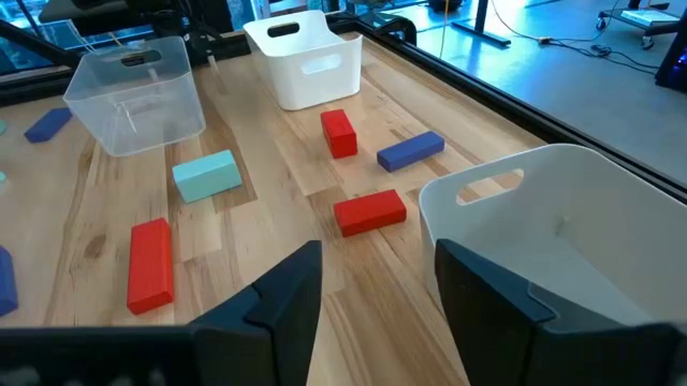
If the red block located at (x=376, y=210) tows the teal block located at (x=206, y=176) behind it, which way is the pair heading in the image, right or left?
Right.
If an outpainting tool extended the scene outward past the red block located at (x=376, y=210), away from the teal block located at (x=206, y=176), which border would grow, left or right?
Right.
